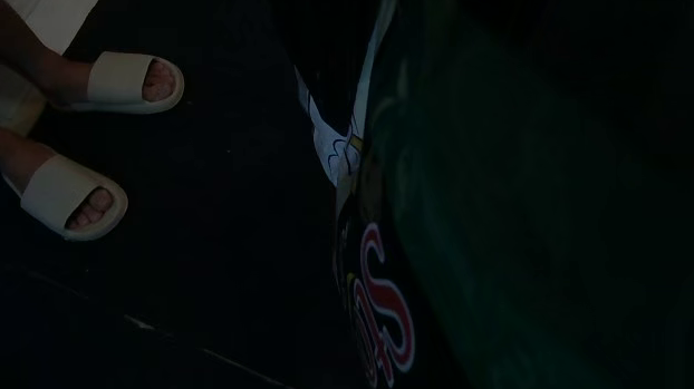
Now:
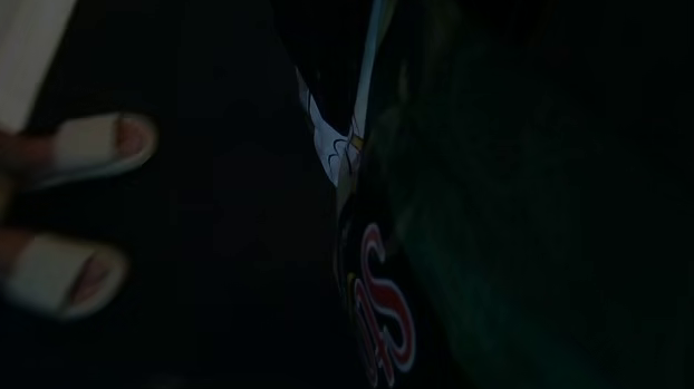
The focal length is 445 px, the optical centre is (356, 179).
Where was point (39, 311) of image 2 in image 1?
[44, 224]
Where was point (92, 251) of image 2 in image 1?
[102, 180]
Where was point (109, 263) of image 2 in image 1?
[115, 196]
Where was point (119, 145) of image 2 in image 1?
[148, 88]
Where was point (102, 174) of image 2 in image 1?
[126, 110]
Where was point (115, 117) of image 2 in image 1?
[149, 59]
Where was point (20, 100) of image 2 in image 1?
[71, 22]
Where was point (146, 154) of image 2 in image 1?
[170, 102]
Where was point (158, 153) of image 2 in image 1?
[183, 102]
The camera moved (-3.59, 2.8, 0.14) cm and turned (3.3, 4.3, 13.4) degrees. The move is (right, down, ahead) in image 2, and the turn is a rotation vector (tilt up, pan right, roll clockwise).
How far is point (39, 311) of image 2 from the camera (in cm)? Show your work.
In image 1: (44, 224)
Lens distortion: small
Corrected for the turn = (44, 224) rotated by (-3.3, -4.3, -13.4) degrees = (11, 334)
Shift in x = 11 − 39 = -28 px
Pixels from centre = 11 − 356 = -345 px
Depth = (focal length × move right − pixels from centre × move ahead) / shift = (445 × (-3.59) − (-345) × 0.14) / (-28) = (-1597.55 − (-48.3)) / (-28) = -1549.25 / (-28) = 55.3 cm
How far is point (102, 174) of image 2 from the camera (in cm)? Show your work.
In image 1: (126, 110)
Lens distortion: small
Corrected for the turn = (126, 110) rotated by (-3.3, -4.3, -13.4) degrees = (76, 195)
Shift in x = 76 − 102 = -26 px
Pixels from centre = 76 − 356 = -280 px
Depth = (focal length × move right − pixels from centre × move ahead) / shift = (445 × (-3.59) − (-280) × 0.14) / (-26) = (-1597.55 − (-39.2)) / (-26) = -1558.35 / (-26) = 59.9 cm
